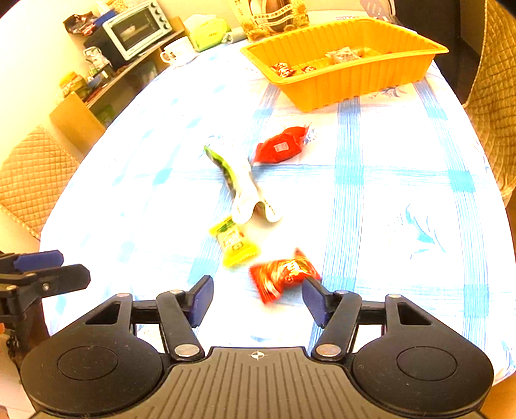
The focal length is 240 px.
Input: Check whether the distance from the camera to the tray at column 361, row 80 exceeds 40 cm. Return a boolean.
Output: false
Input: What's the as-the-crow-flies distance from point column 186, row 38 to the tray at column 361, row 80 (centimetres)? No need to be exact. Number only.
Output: 64
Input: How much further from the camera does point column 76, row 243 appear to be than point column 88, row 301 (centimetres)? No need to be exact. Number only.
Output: 7
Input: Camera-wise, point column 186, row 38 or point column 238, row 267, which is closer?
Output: point column 238, row 267
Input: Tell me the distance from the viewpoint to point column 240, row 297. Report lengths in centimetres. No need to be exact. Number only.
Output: 19
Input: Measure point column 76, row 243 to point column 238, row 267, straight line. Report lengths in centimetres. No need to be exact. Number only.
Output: 31
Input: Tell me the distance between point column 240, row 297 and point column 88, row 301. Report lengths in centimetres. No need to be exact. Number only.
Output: 22
